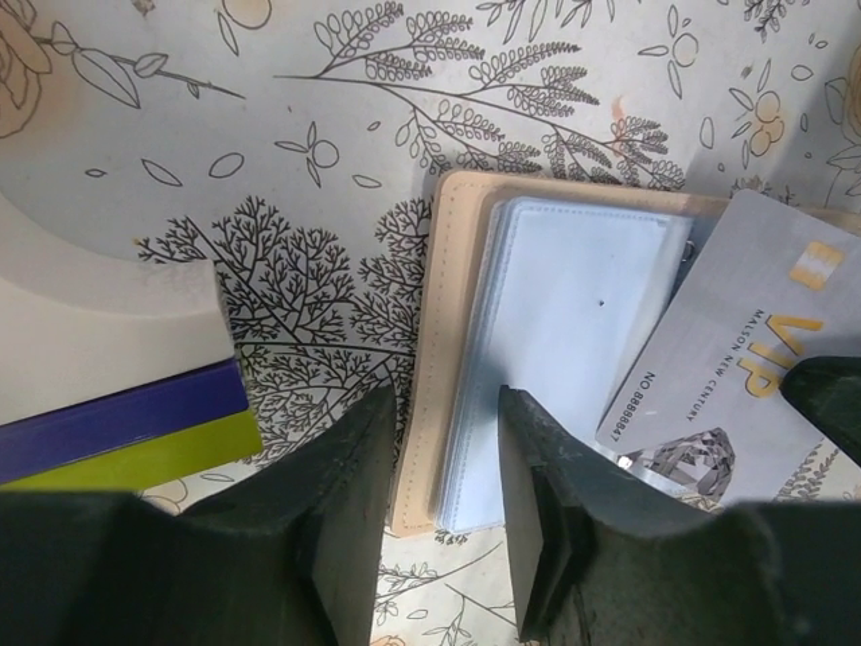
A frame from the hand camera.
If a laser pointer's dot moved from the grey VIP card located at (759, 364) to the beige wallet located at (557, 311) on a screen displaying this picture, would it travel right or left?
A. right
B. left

B.

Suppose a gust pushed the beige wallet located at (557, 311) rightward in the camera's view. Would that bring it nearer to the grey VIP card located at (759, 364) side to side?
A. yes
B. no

A.

